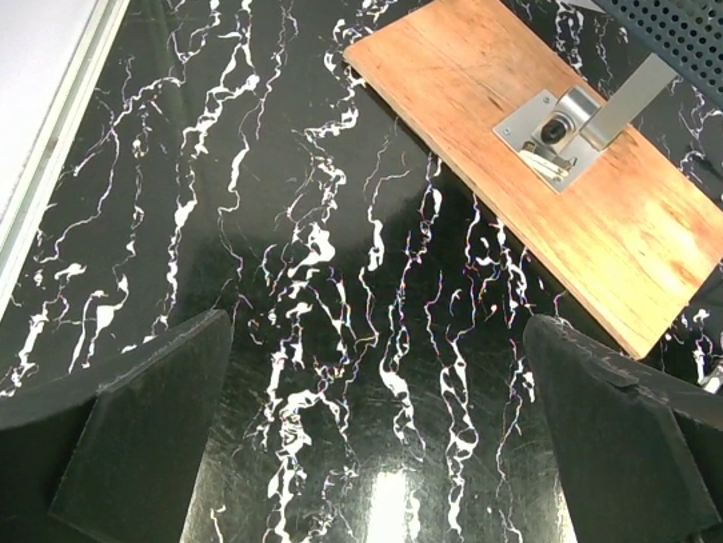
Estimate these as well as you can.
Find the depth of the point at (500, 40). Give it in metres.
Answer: Close to 0.605 m.
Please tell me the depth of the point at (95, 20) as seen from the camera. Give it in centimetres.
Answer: Maybe 53.3 cm.
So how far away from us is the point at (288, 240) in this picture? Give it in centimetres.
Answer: Looks like 48.3 cm.
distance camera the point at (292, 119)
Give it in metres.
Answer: The depth is 0.530 m.
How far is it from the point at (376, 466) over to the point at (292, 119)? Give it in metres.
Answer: It's about 0.340 m.
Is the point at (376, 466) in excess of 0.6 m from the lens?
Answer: Nope
